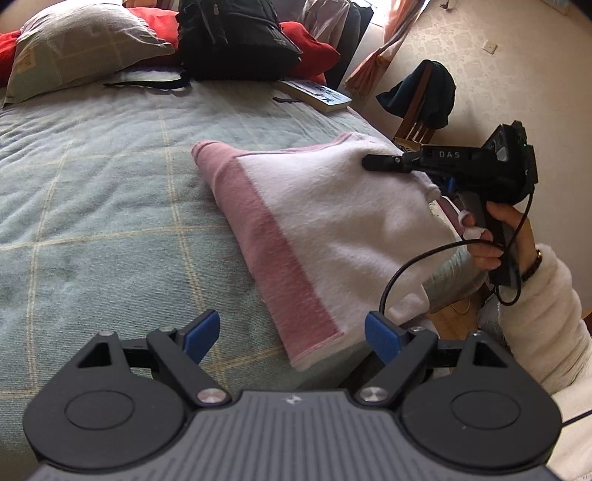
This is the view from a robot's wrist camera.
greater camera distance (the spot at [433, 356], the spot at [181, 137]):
The spot at [181, 137]
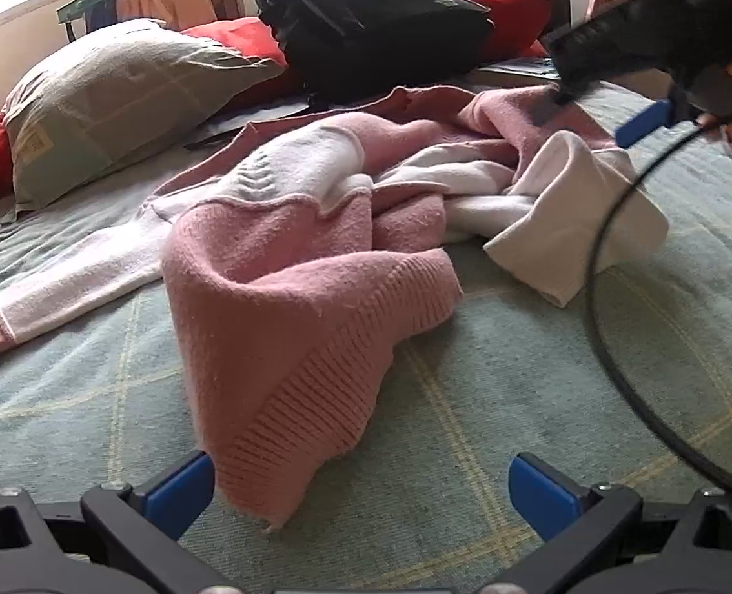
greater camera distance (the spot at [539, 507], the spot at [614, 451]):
The spot at [614, 451]
